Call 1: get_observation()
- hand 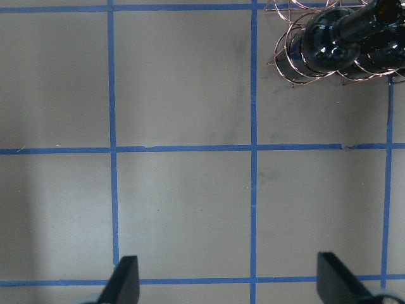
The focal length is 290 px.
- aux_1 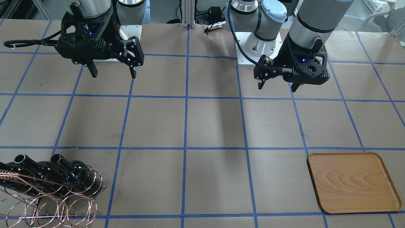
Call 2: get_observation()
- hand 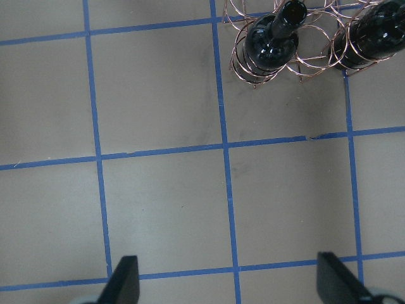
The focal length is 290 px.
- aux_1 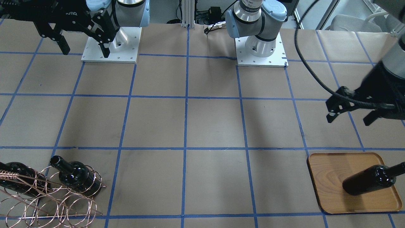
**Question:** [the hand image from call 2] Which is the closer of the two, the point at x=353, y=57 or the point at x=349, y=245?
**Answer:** The point at x=353, y=57, it seems.

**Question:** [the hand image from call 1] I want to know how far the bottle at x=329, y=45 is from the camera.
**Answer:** About 12.9 inches.

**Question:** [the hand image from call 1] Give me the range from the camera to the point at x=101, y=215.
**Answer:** Somewhere near 20.3 inches.

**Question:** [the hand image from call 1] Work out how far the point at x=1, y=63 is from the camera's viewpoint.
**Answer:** Maybe 19.4 inches.

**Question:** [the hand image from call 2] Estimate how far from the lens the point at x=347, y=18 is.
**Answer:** 21.5 inches from the camera.

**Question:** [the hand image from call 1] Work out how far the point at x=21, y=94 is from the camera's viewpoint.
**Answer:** Roughly 19.6 inches.

